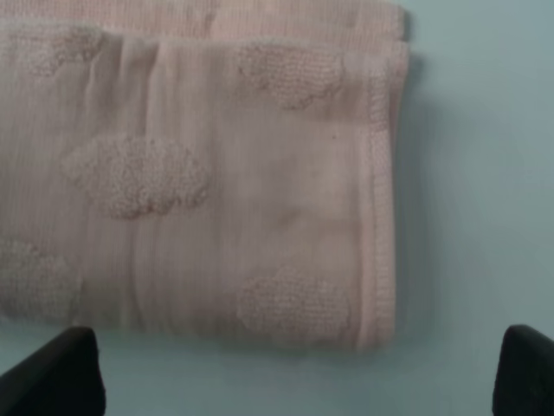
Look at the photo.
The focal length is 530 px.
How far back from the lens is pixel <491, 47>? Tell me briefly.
The range from the camera to pixel <491, 47> is 22.6 cm.
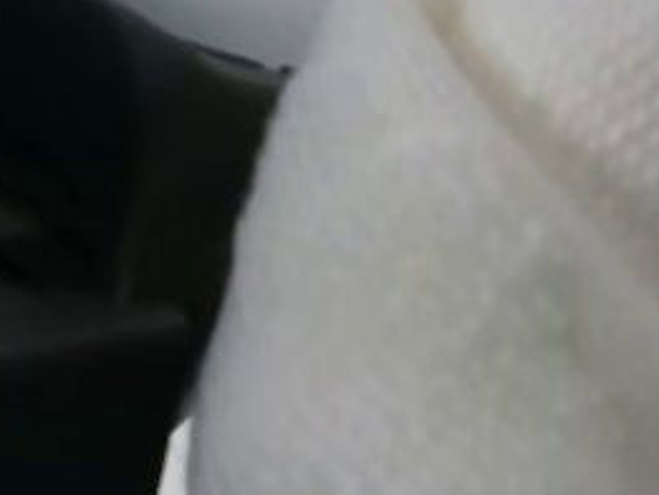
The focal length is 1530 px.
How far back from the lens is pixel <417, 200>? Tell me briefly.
The range from the camera to pixel <417, 200> is 9.2 cm.
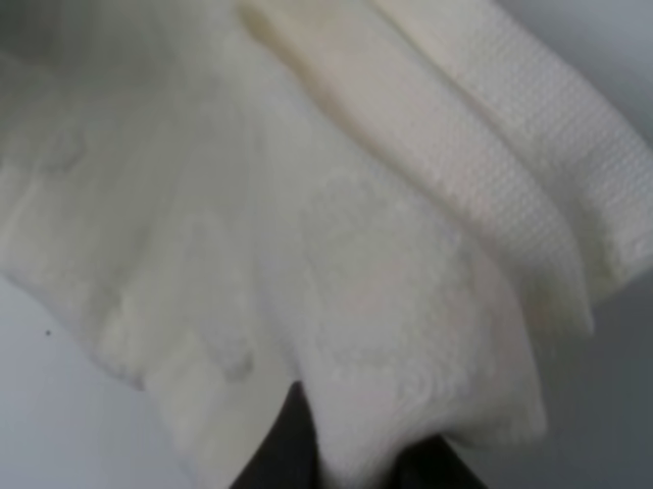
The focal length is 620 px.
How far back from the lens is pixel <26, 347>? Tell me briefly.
The range from the camera to pixel <26, 347> is 20.6 cm.
